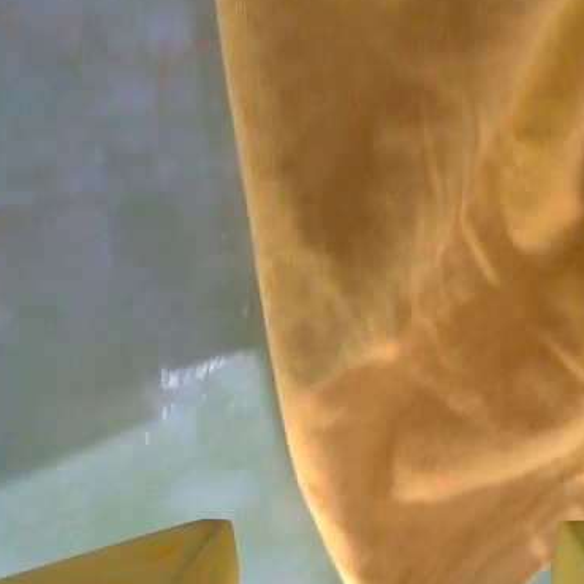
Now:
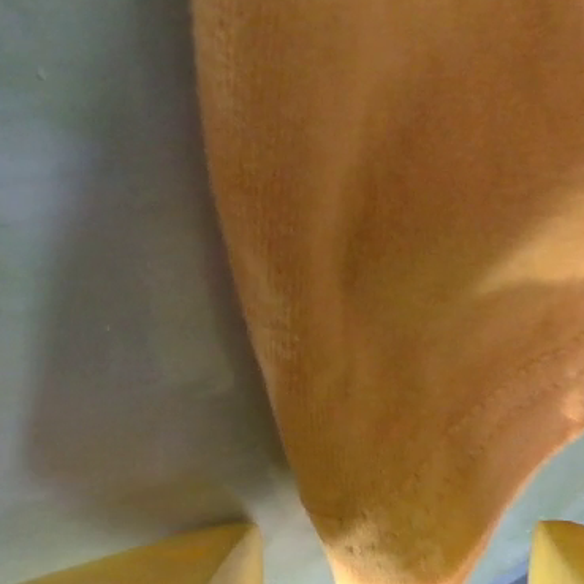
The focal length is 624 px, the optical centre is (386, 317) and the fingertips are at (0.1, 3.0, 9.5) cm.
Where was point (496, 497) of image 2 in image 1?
out of view
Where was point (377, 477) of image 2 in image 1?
out of view
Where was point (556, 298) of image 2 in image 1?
[509, 488]
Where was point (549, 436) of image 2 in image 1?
[525, 568]
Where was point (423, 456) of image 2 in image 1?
out of view
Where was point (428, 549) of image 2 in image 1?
out of view
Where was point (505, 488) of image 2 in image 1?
out of view
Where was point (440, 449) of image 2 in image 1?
out of view
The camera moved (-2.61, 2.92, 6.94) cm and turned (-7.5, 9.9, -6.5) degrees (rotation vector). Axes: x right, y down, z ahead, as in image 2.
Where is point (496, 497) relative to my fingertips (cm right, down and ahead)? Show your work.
Match in image 1: out of view, so can't triangulate
Depth ≈ 10.0 cm
Right of the camera = (x - centre x) × depth / focal length = (496 - 386) × 10.0 / 624 = 1.8 cm
Down from the camera = (y - centre y) × depth / focal length = (497 - 317) × 10.0 / 624 = 2.9 cm
Offset = (right, down, depth) - fingertips = (1.8, 2.9, 10.0) - (0.1, 3.0, 9.5) = (1.7, -0.1, 0.5) cm
If I closed now, would that point be between the fingertips? yes
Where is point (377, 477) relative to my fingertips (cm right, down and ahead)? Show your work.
Match in image 1: out of view, so can't triangulate
Depth ≈ 8.6 cm
Right of the camera = (x - centre x) × depth / focal length = (377 - 386) × 8.6 / 624 = -0.1 cm
Down from the camera = (y - centre y) × depth / focal length = (477 - 317) × 8.6 / 624 = 2.2 cm
Offset = (right, down, depth) - fingertips = (-0.1, 2.2, 8.6) - (0.1, 3.0, 9.5) = (-0.2, -0.8, -0.9) cm
If I closed now, would that point be between the fingertips? maybe
